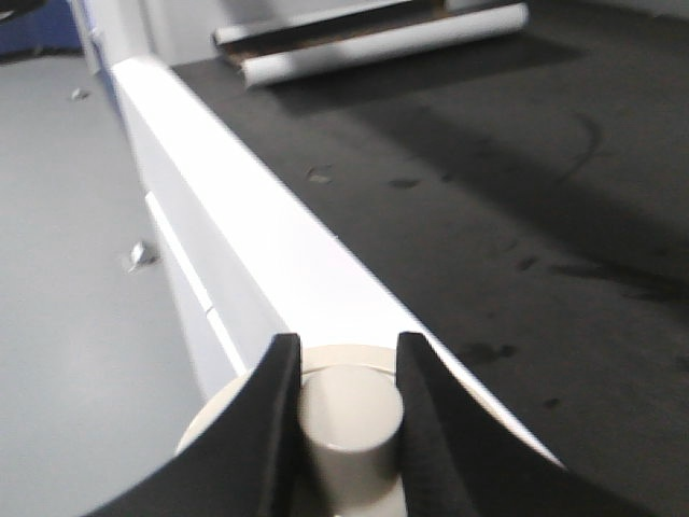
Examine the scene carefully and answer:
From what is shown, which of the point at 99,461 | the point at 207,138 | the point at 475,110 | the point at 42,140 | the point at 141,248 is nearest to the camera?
the point at 207,138

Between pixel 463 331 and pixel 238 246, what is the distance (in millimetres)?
161

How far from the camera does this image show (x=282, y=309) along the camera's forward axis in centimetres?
30.6

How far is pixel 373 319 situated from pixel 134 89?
0.524m

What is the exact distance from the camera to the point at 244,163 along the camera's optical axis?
46.0cm

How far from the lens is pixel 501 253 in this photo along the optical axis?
362 mm

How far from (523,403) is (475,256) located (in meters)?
0.121

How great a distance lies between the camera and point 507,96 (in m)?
0.604

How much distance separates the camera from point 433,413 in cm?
8.9

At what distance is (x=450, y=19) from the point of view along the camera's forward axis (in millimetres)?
743

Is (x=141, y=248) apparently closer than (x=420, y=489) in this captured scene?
No

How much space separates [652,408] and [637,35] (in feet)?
2.292

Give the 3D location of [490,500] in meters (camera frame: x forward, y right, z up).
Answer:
(0.066, 0.018, -0.032)

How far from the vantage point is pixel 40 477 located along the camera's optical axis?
3.890ft

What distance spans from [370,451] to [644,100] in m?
0.597

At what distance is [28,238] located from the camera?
2.050m

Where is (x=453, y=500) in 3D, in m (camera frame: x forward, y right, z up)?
(0.069, 0.014, -0.034)

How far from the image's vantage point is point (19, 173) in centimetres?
255.8

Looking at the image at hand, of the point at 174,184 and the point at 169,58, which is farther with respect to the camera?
the point at 169,58

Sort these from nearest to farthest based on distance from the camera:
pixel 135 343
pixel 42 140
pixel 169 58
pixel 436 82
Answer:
pixel 436 82
pixel 169 58
pixel 135 343
pixel 42 140

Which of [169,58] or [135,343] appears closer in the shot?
[169,58]

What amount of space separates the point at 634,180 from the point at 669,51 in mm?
391

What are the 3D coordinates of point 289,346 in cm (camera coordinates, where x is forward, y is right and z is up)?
(11.5, -1.2, -2.3)
